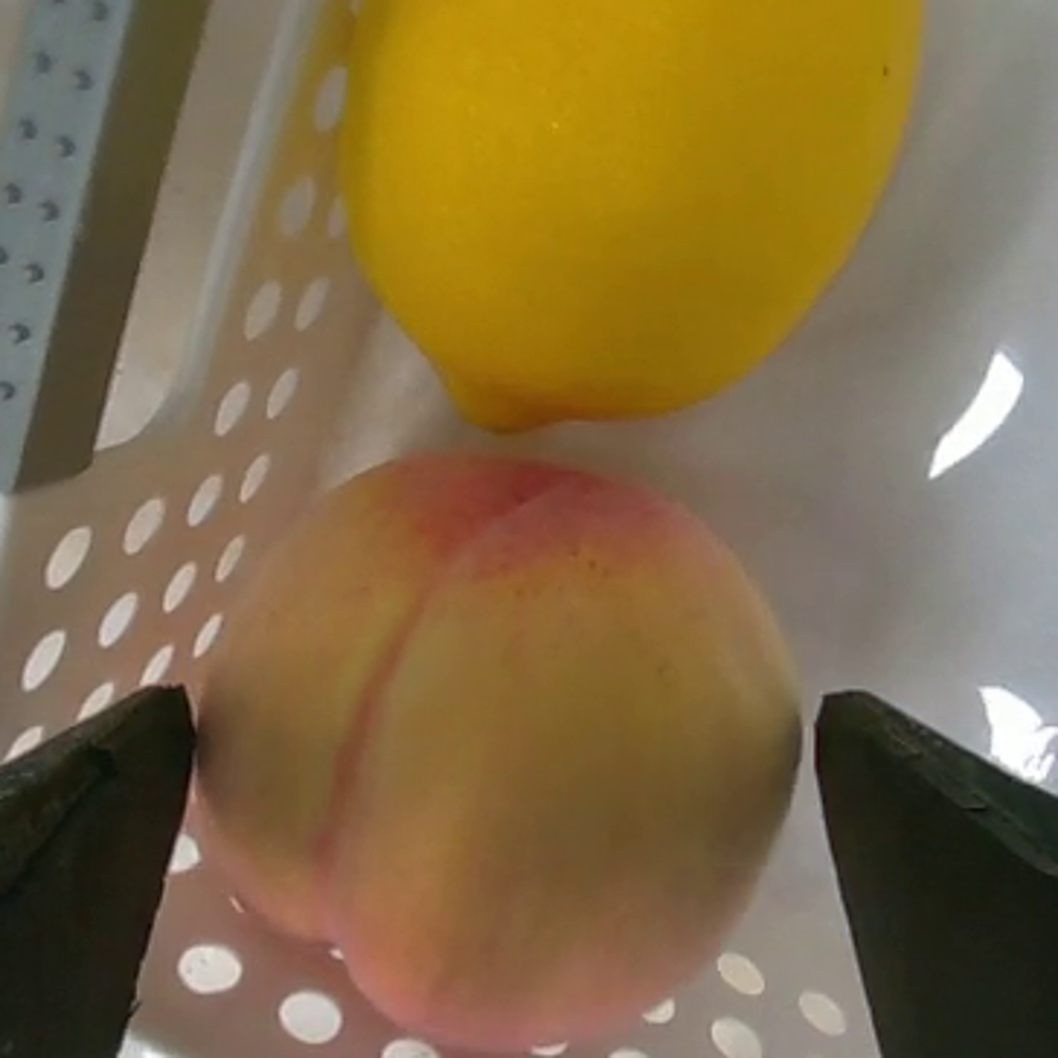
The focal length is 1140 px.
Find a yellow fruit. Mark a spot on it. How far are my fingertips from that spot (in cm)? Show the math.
Where the fingertips would meet: pixel (506, 704), depth ≈ 14.9 cm
Yellow fruit: pixel (635, 62), depth ≈ 11.4 cm
Ahead = object depth − fingertip depth = 11.4 − 14.9 = -3.5 cm
Right of the fingertips ≈ 1.4 cm
Down from the fingertips ≈ -6.9 cm
Total distance = √(ahead² + right² + down²) = √((-3.5)² + 1.4² + (-6.9)²) = 7.9 cm
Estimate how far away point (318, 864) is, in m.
0.132
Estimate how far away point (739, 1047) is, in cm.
17.6
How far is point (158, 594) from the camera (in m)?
0.159
